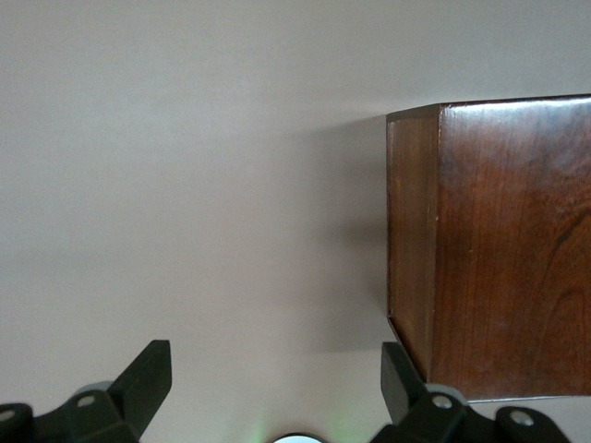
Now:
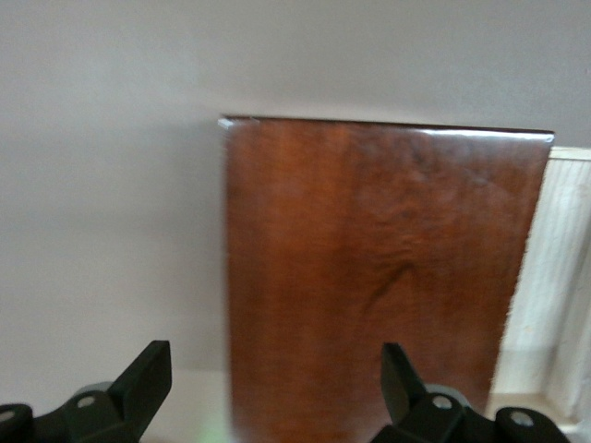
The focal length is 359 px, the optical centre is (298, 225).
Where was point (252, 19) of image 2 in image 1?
[383, 33]
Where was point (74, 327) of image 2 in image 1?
[225, 322]
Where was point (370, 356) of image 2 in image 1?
[555, 295]
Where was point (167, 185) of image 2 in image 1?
[311, 183]
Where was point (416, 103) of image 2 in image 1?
[526, 88]
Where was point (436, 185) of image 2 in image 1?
out of view
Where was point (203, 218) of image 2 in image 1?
[343, 209]
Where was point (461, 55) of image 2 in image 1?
[565, 42]
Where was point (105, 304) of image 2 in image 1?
[254, 297]
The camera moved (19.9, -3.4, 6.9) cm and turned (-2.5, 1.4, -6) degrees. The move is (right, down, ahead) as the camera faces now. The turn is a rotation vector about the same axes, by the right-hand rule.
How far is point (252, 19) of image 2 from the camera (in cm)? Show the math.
In image 1: (383, 33)
Lens distortion: small
Corrected for the turn = (383, 33) rotated by (2.5, -1.4, 6) degrees = (396, 23)
Disparity in x = 396 − 252 = 144 px
Pixels from centre = 396 − 298 = 98 px
Depth = (focal length × move right − pixels from centre × move ahead) / disparity = (359 × 19.9 − 98 × 6.9) / 144 = (7144.1 − 676.2) / 144 = 6467.9 / 144 = 44.9 cm
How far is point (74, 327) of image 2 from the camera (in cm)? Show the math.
In image 1: (225, 322)
Lens distortion: small
Corrected for the turn = (225, 322) rotated by (2.5, -1.4, 6) degrees = (208, 297)
Disparity in x = 208 − 74 = 134 px
Pixels from centre = 208 − 298 = -90 px
Depth = (focal length × move right − pixels from centre × move ahead) / disparity = (359 × 19.9 − (-90) × 6.9) / 134 = (7144.1 − (-621)) / 134 = 7765.1 / 134 = 57.9 cm
